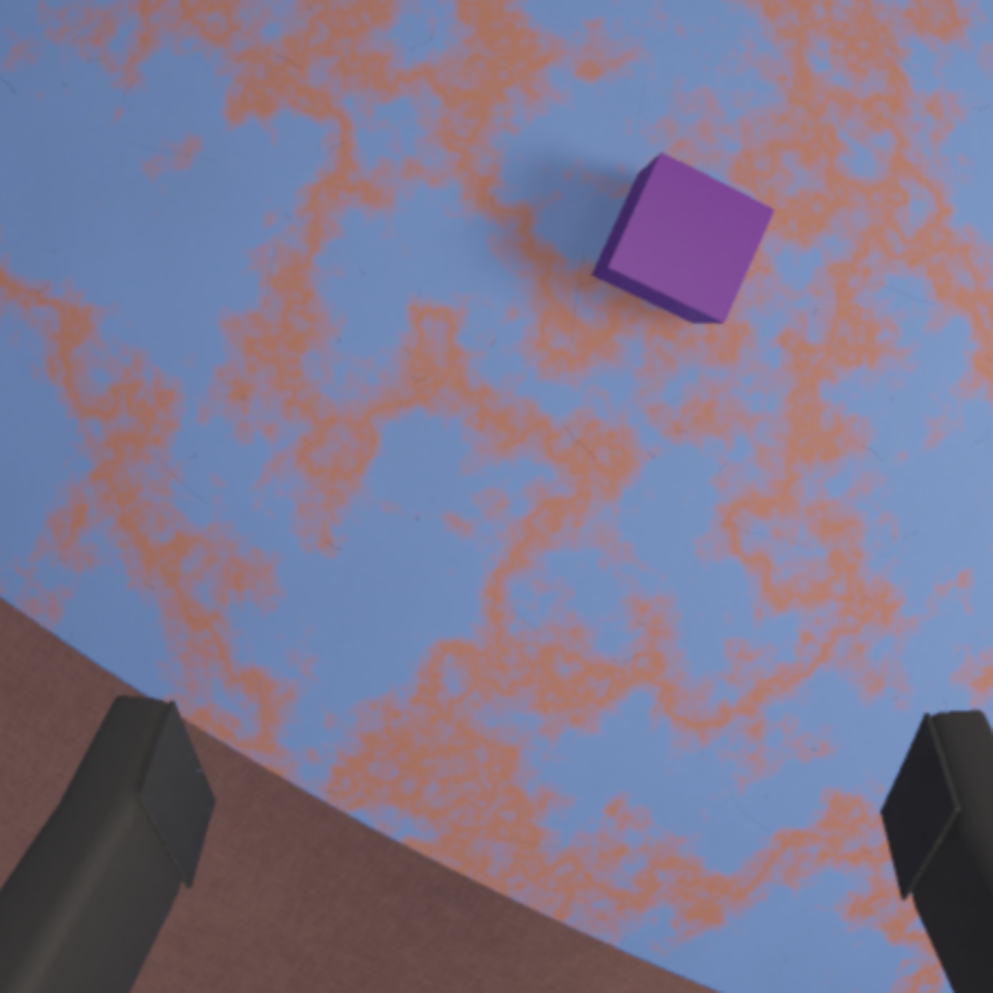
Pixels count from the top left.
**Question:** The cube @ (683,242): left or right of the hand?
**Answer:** right

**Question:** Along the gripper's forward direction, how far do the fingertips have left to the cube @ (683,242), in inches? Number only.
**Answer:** 9.1

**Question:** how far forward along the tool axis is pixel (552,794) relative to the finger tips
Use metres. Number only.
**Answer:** 0.163

